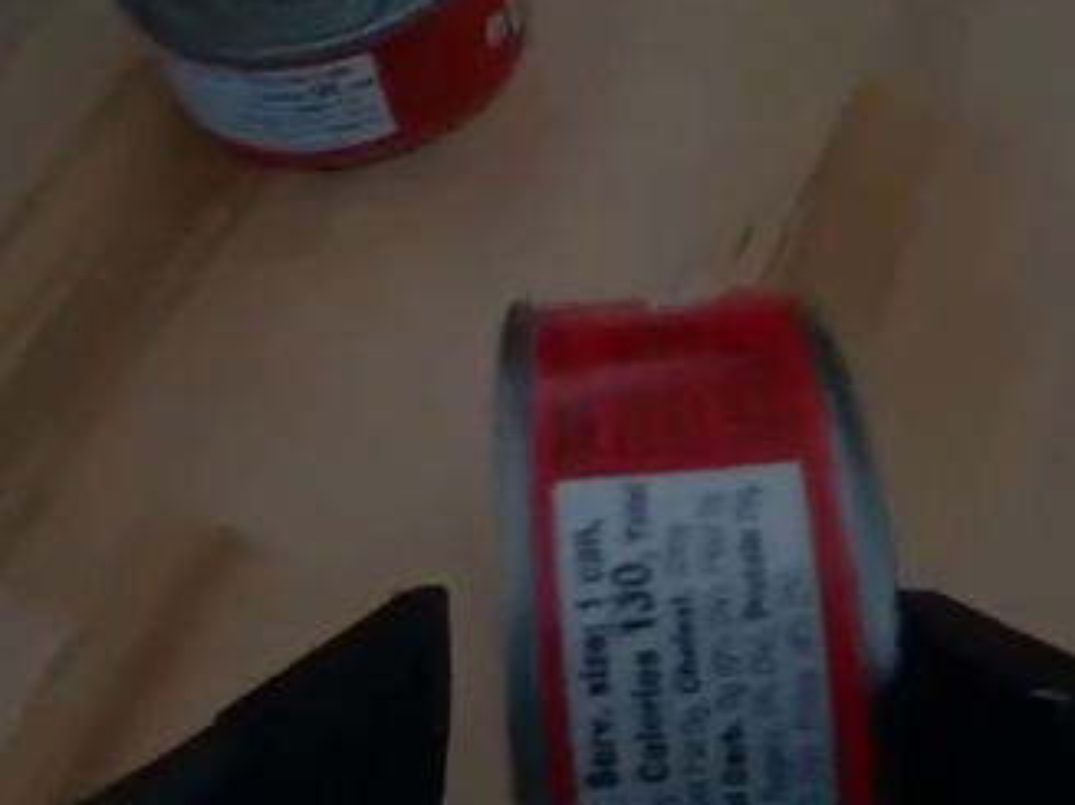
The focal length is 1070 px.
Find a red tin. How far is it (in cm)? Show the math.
Position in the image: (698, 632)
Endpoints: (508, 676), (896, 654)
Size in pixels = sqrt((896 - 508)^2 + (676 - 654)^2) = 389 px
True size ≈ 3.3 cm
Distance = focal length * true size / size in pixels = 1070 * 3.3 / 389 = 9.1 cm
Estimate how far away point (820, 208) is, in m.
0.210
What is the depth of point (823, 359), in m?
0.100
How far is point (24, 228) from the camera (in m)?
0.229
